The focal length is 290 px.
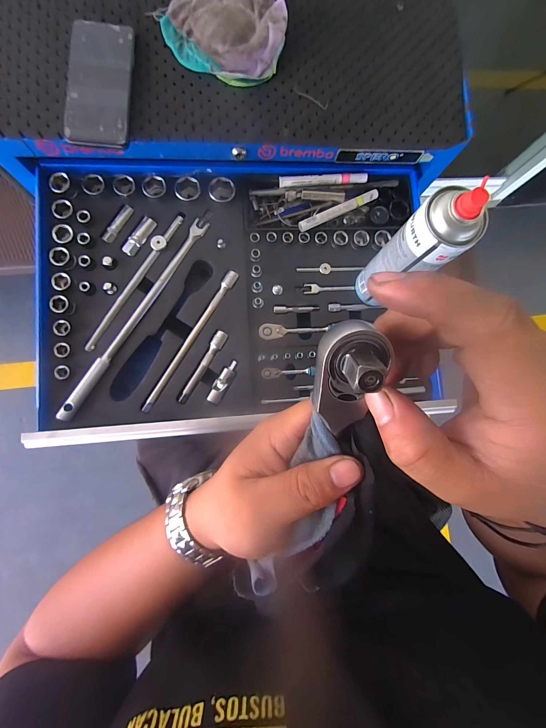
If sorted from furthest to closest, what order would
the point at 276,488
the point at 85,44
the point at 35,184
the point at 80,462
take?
the point at 80,462 → the point at 35,184 → the point at 85,44 → the point at 276,488

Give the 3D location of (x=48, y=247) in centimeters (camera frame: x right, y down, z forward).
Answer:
(-31.7, -16.5, 40.8)

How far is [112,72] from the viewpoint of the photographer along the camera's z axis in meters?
0.360

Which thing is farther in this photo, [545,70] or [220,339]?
[545,70]

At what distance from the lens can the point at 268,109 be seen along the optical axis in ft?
1.280

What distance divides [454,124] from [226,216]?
0.354 m

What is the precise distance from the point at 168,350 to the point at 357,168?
1.334ft

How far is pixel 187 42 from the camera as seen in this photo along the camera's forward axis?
1.228 ft

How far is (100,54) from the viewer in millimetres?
360

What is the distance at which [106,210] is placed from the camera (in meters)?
0.433

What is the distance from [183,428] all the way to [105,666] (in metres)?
0.226

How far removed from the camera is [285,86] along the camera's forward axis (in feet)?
1.297

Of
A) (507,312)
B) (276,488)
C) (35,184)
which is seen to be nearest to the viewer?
(507,312)

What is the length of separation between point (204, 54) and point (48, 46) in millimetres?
196

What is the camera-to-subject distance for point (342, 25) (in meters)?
0.410

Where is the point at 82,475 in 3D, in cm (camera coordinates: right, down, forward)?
(-77.9, 45.5, 118.4)

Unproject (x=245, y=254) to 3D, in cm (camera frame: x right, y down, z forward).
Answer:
(-4.3, -17.3, 45.5)

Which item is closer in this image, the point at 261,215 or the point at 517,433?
the point at 517,433

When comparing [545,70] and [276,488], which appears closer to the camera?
[276,488]

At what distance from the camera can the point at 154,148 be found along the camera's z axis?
43.0 cm

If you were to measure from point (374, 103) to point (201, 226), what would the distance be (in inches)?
11.81

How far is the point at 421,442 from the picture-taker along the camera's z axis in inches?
4.72

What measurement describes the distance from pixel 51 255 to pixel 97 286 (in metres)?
0.069
